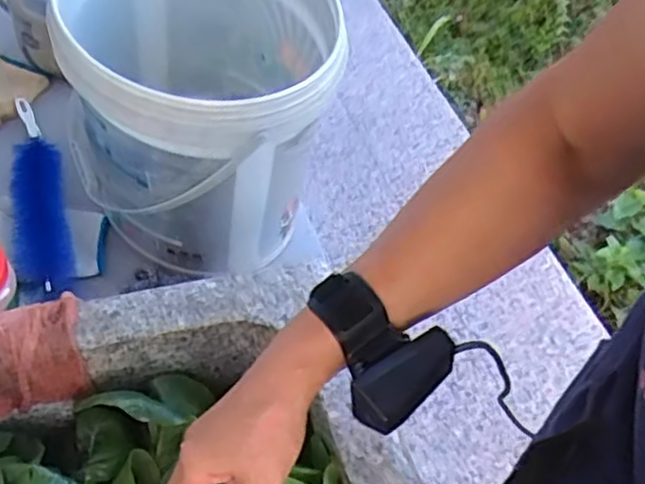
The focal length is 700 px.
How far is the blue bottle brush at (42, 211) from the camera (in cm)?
92.8
